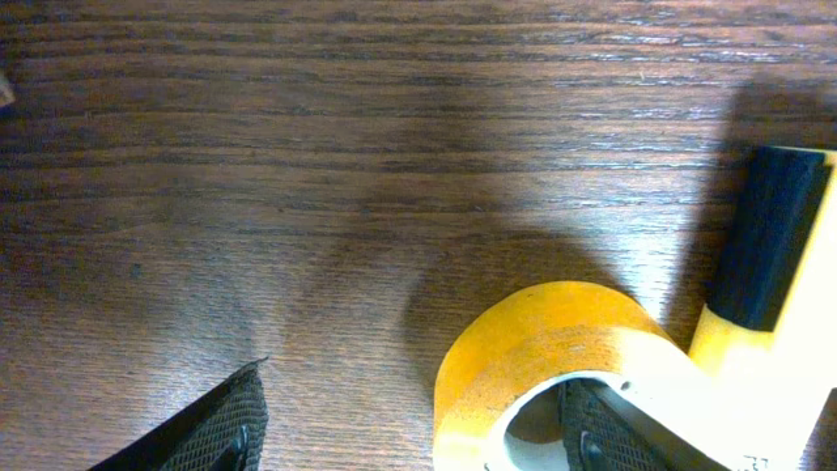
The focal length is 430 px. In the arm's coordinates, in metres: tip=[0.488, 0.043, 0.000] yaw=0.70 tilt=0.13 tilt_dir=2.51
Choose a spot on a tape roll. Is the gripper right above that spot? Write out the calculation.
Tape roll: at (568, 331)
Going straight down, the gripper lands at: (415, 369)
Gap right in the picture ≈ 0.029 m
Gap up in the picture ≈ 0.022 m
Picture right, in the arm's axes = (cos(yaw), sin(yaw)) = (cos(0.70), sin(0.70)) = (0.765, 0.644)
Picture up, in the arm's axes = (-sin(yaw), cos(yaw)) = (-0.644, 0.765)
Move = gap right · picture right + gap up · picture up = 0.029 · (0.765, 0.644) + 0.022 · (-0.644, 0.765) = (0.008, 0.036) m
Goal = tip + move = (0.488, 0.043) + (0.008, 0.036) = (0.496, 0.079) m
Length of the move = √(0.008² + 0.036²) = 0.037 m
Lined up (within 0.02 m)? 0.037 ≥ 0.02, so no
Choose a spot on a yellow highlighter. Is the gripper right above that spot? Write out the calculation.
Yellow highlighter: at (763, 348)
Going straight down, the gripper lands at: (415, 369)
Gap right in the picture ≈ 0.065 m
Gap up in the picture ≈ 0.018 m
Picture right, in the arm's axes = (cos(yaw), sin(yaw)) = (cos(0.70), sin(0.70)) = (0.765, 0.644)
Picture up, in the arm's axes = (-sin(yaw), cos(yaw)) = (-0.644, 0.765)
Move = gap right · picture right + gap up · picture up = 0.065 · (0.765, 0.644) + 0.018 · (-0.644, 0.765) = (0.038, 0.056) m
Goal = tip + move = (0.488, 0.043) + (0.038, 0.056) = (0.526, 0.099) m
Length of the move = √(0.038² + 0.056²) = 0.068 m
Lined up (within 0.02 m)? 0.068 ≥ 0.02, so no
